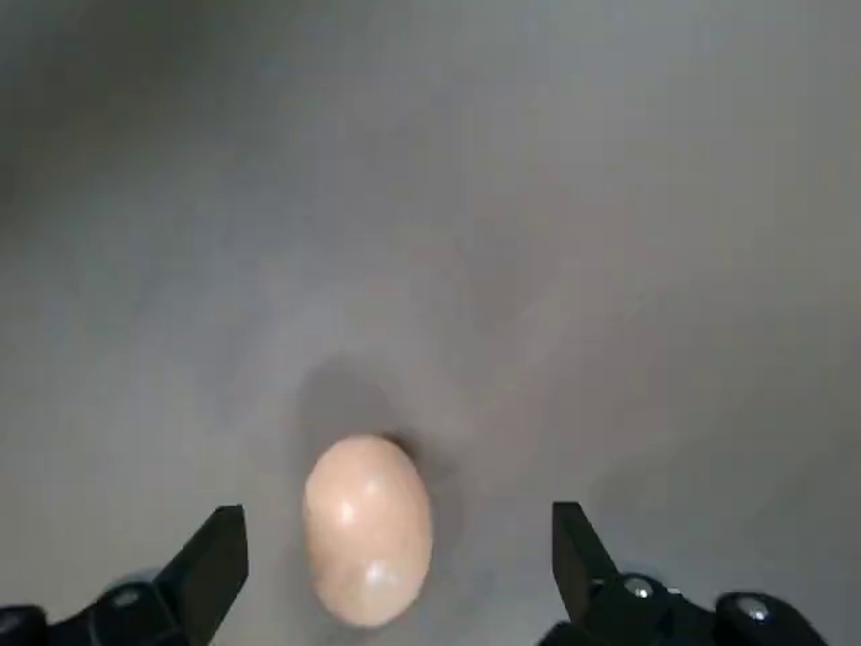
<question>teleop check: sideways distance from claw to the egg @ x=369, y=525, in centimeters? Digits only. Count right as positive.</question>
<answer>-1.0</answer>
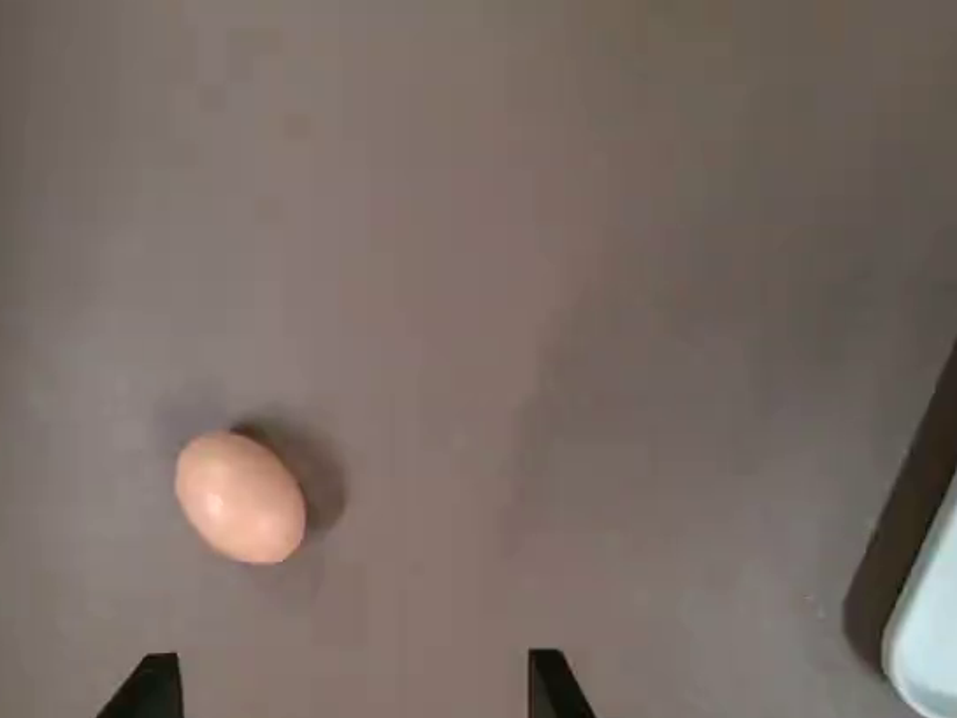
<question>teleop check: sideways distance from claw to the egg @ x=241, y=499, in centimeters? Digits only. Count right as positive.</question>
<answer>-5.1</answer>
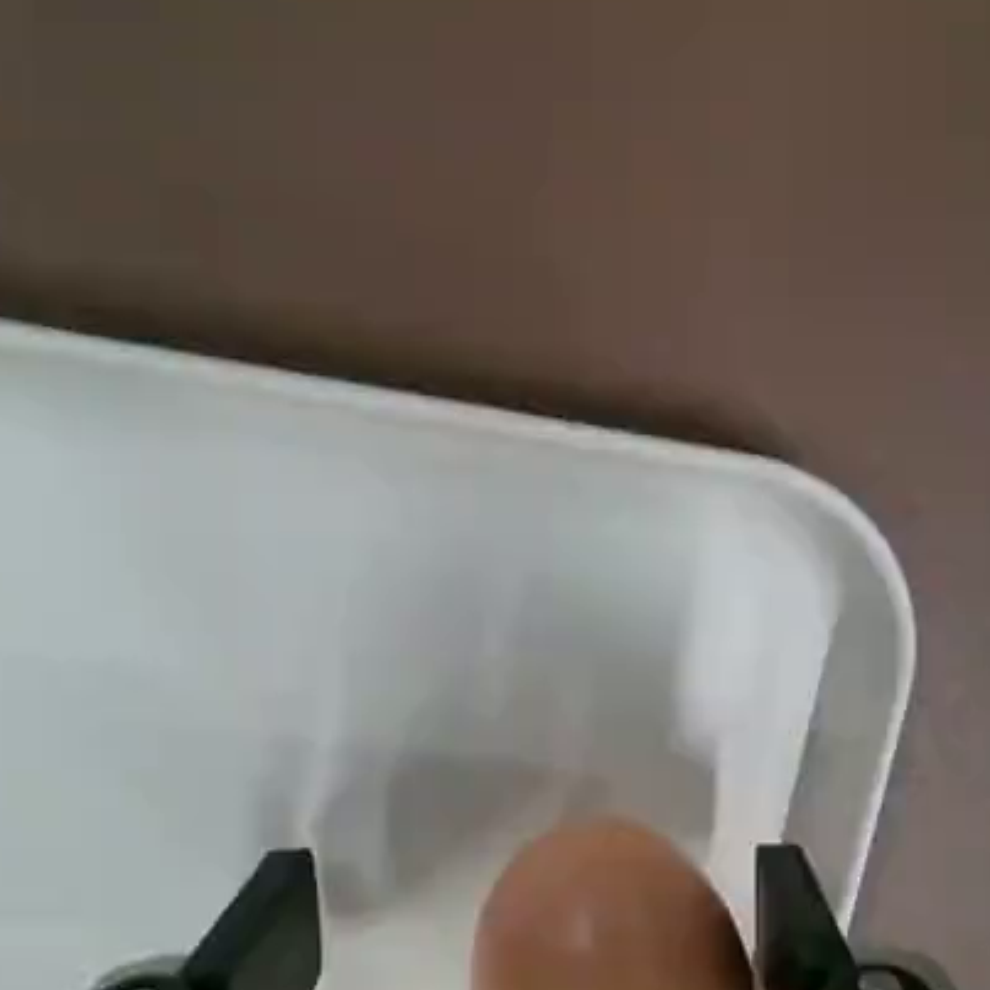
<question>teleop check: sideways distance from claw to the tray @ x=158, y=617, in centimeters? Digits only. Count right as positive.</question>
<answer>-6.0</answer>
